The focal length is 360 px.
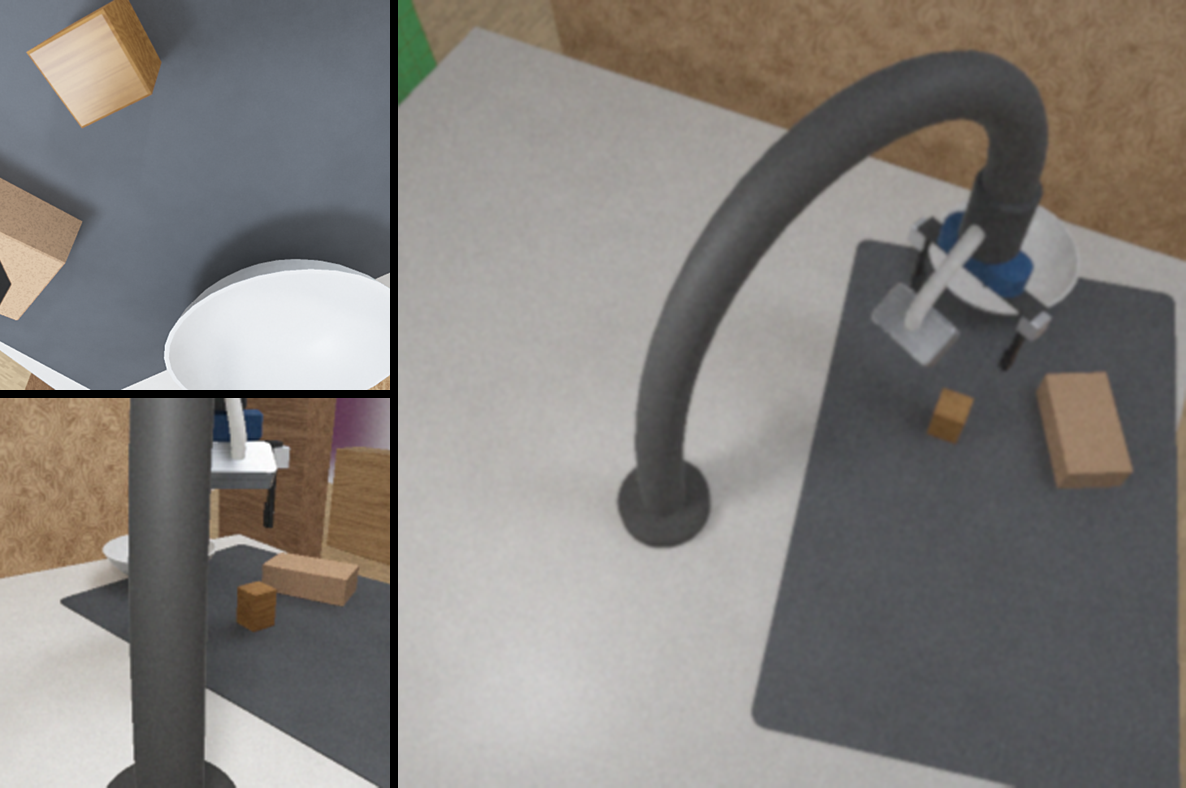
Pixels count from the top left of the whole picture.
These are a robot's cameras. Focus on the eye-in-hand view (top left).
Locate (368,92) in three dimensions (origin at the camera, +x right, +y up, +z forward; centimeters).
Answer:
(8.9, 5.3, 18.0)

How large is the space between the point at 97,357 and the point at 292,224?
8.26 inches

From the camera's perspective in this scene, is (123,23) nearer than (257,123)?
Yes

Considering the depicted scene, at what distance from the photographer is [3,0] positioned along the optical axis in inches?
6.24

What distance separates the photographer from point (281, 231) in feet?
0.767

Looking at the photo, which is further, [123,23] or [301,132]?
[301,132]

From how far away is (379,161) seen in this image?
203mm

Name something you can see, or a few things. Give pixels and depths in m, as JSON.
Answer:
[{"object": "bowl", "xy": [290, 331], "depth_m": 0.289}, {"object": "box", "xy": [8, 230], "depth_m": 0.190}, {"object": "block", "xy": [99, 62], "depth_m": 0.128}]

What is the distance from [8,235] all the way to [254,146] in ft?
0.452

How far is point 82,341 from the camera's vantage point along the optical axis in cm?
30.3

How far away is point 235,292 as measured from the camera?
261 mm

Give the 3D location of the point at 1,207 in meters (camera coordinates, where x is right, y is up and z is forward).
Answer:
(-0.104, -0.006, 0.197)

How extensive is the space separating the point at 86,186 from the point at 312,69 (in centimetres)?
14.0

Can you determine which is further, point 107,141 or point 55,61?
point 107,141

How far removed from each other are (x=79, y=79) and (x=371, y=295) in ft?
0.733

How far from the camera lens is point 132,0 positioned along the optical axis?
0.158 metres

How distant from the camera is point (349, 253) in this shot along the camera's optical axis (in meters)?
0.245

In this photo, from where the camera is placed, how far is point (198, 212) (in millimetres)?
225
